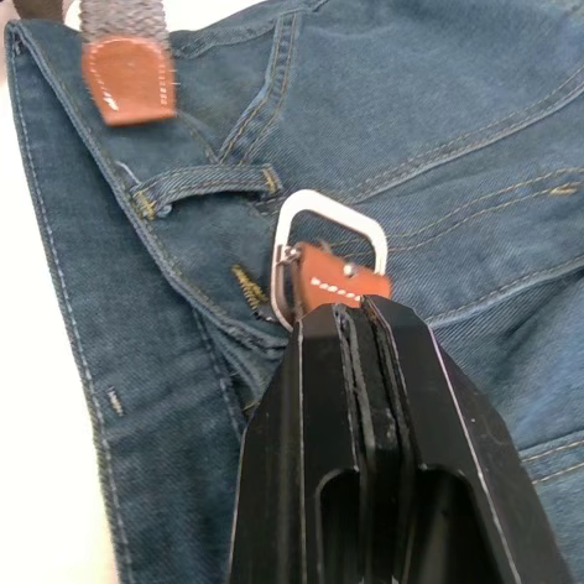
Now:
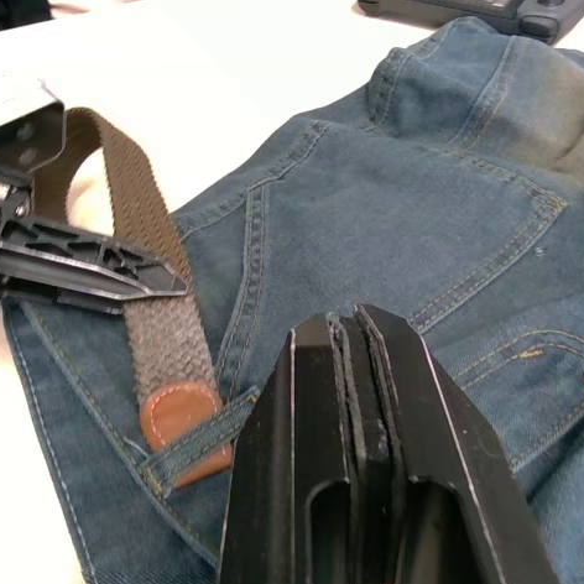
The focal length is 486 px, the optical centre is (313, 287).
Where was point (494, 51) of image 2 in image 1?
out of view
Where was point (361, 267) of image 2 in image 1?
[390, 96]
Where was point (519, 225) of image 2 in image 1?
[572, 68]
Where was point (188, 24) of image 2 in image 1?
out of view
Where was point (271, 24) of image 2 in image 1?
out of view
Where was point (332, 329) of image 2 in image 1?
on the gripper
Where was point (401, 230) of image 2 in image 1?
[439, 66]
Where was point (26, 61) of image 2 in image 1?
out of view
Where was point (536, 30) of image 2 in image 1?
out of view
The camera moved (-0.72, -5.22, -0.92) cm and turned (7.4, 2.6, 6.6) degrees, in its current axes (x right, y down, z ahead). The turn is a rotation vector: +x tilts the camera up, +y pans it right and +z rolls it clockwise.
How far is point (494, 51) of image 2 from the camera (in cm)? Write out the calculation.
Same point in image 1: out of view, so can't triangulate
Depth by eye ≈ 37.3 cm
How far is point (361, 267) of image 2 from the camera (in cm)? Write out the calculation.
Same point in image 1: (390, 96)
Lens distortion: small
Corrected for the turn = (390, 96) rotated by (-7.4, -2.6, -6.6) degrees = (347, 160)
Shift in y = 160 - 267 = -107 px
Pixels from centre = 160 - 287 = -127 px
Depth = (focal length · move down - pixels from centre · move ahead) / shift = (486 · (-5.22) - (-127) · (-0.92)) / (-107) = (-2536.92 - 116.84) / (-107) = -2653.76 / (-107) = 24.8 cm
